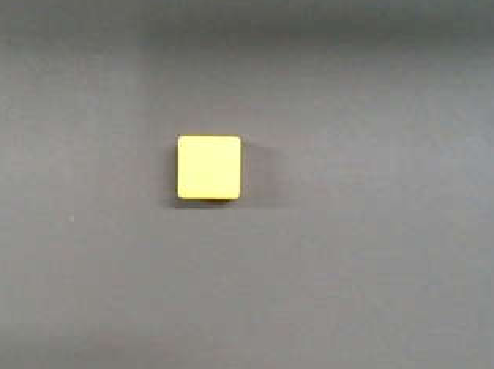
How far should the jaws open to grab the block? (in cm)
5.0 cm.
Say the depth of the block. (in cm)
49.6 cm.
